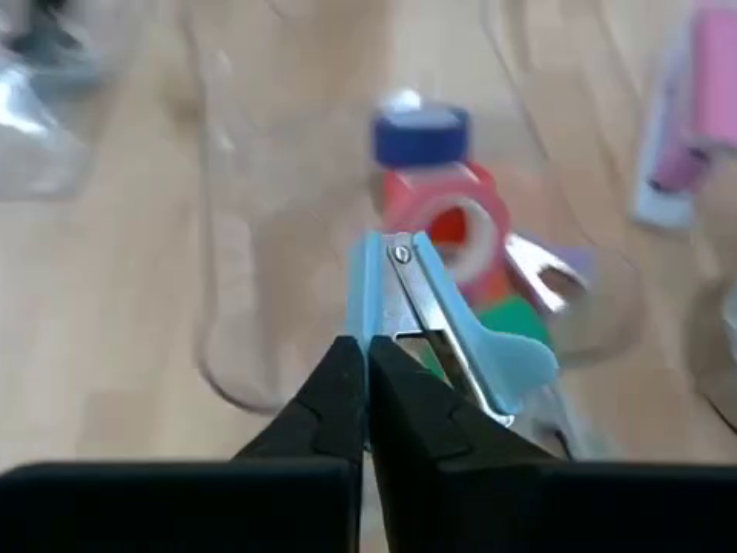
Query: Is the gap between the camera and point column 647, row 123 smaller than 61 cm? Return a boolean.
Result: true
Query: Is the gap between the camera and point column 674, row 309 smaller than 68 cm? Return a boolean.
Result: true
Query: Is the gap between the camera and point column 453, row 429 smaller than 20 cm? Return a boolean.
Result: true
